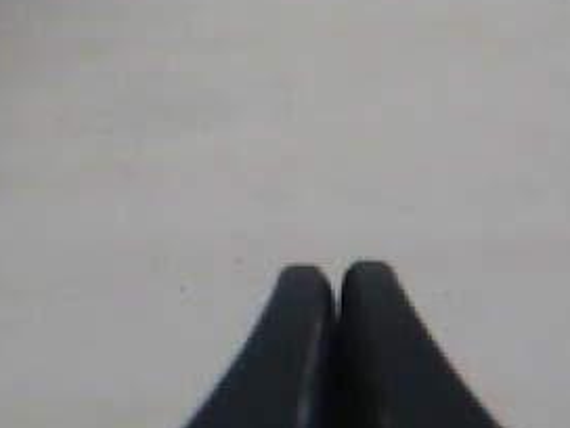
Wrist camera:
What's the camera depth reading for the surface at x=130, y=38 in millimetres? Leave out the unit.
=> 475
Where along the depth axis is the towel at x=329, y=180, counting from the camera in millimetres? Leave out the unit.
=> Can't see any towel
Is there a pale table in view? Reply YES or NO.
=> YES
